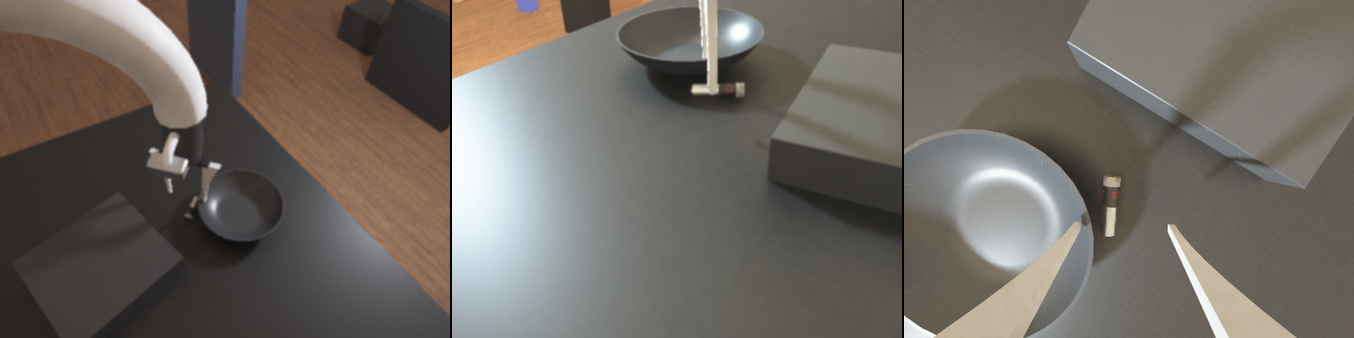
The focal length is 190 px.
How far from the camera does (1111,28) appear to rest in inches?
4.82

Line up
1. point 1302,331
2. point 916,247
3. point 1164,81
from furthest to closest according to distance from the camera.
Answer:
point 1302,331, point 916,247, point 1164,81

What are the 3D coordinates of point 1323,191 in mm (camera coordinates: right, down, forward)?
(177, 20, 177)

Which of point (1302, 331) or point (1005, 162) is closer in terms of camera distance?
point (1005, 162)

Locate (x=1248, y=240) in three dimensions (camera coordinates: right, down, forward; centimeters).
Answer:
(11.1, 6.6, 18.0)

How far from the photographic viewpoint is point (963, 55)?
0.520 feet

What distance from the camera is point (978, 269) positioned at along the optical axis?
17.2 centimetres

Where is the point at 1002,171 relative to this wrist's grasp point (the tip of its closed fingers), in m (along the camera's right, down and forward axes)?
(-0.102, -0.041, 0.016)

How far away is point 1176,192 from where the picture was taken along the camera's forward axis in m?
0.174

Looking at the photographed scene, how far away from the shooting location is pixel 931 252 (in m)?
0.161

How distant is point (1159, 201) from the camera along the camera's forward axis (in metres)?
0.174

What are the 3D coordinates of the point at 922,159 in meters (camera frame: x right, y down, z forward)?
(-0.148, -0.007, 0.140)

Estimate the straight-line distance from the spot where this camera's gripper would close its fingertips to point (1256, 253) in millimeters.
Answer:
132

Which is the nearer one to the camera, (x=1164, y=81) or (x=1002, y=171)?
(x=1164, y=81)

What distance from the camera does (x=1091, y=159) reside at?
169 millimetres

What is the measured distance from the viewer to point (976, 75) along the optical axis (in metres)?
0.160

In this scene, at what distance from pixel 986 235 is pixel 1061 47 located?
0.565ft

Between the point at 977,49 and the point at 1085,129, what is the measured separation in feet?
0.352

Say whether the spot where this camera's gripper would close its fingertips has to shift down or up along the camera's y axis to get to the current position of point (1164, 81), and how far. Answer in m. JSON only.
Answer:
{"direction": "up", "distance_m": 0.100}

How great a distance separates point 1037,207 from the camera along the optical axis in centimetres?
16.8

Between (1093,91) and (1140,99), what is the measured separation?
4.2cm

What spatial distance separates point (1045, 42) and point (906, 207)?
168mm

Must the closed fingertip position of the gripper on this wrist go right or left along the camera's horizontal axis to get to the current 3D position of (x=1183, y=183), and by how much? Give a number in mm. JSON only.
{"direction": "right", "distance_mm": 52}

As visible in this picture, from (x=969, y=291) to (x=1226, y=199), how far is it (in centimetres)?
23.7

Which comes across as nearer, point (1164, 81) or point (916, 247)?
point (1164, 81)

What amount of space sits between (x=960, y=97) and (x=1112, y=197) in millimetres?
151

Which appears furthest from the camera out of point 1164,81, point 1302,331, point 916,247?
point 1302,331
